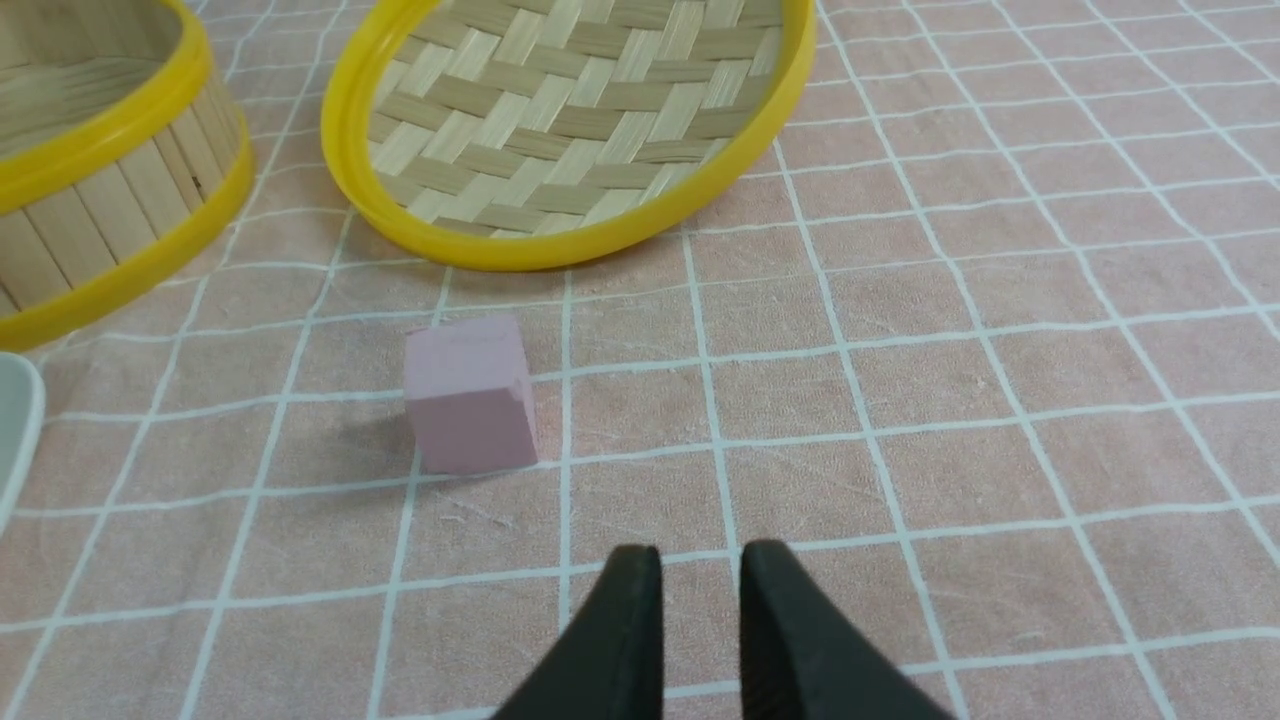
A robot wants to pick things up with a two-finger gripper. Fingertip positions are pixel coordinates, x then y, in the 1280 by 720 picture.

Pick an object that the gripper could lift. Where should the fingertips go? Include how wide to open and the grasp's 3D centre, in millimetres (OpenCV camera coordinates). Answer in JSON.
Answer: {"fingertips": [[390, 431], [567, 401]], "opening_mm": 56, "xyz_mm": [-58, 13, 290]}

